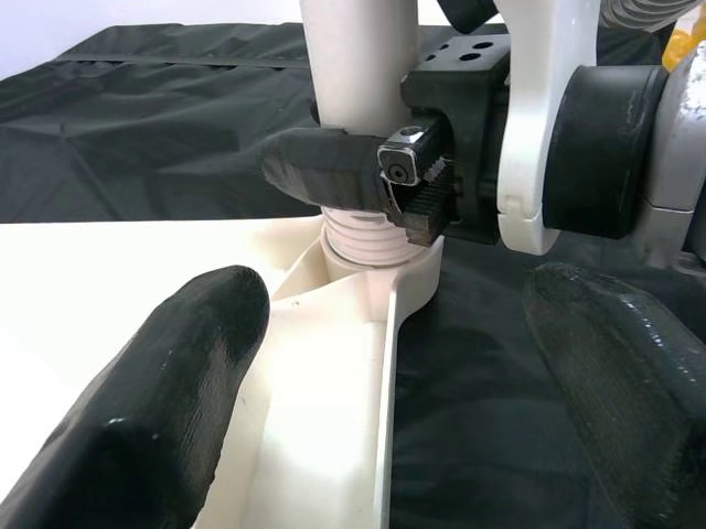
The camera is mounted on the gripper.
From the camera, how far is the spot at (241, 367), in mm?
87
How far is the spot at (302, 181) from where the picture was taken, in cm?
15.2
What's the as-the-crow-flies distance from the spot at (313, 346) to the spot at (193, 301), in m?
0.135
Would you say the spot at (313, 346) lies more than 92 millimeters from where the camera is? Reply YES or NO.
YES
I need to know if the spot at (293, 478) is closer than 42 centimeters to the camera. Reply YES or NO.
YES
